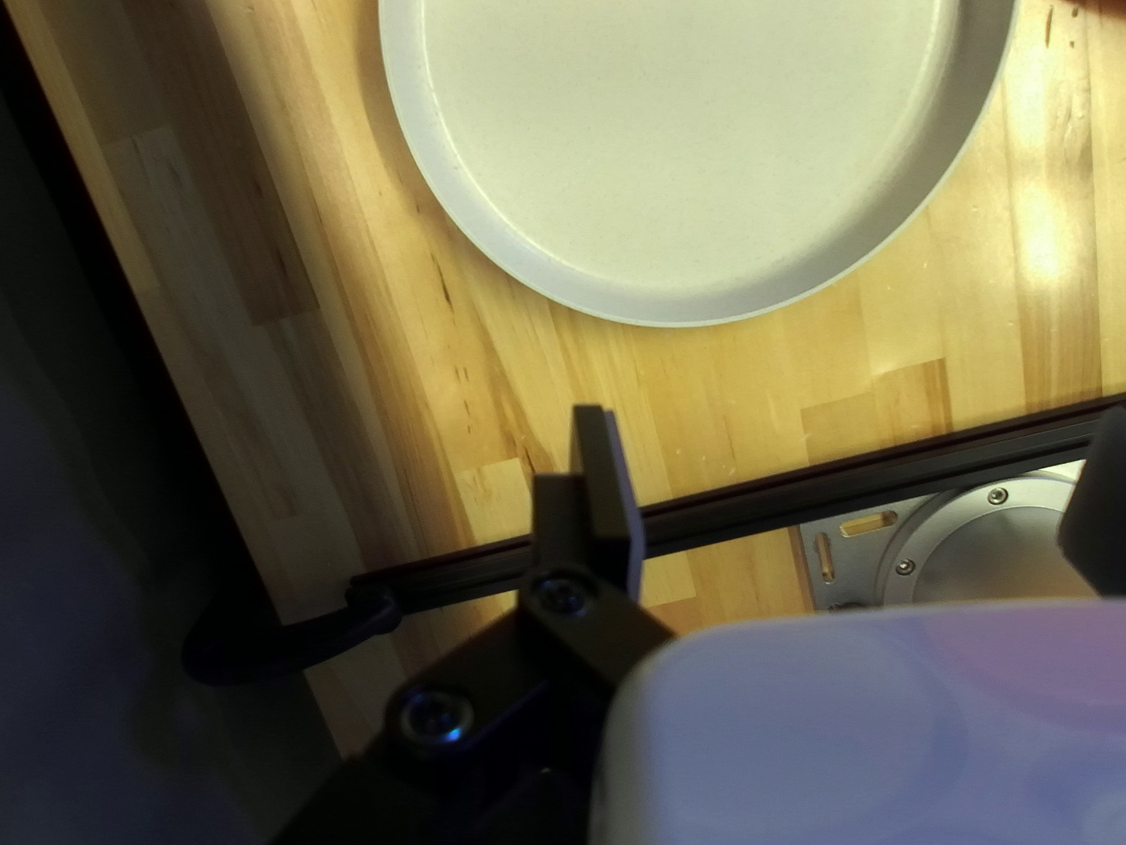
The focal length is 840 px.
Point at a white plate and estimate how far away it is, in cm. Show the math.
Location: (681, 151)
Opposite edges: (417, 163), (952, 163)
Size in pixels = 952 - 417 = 535 px
Physical size ≈ 22.5 cm
Distance = focal length × physical size / size in pixels = 840 × 22.5 / 535 = 35.3 cm
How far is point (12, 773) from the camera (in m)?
0.36
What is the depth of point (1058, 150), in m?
0.36
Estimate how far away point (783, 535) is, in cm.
43.2
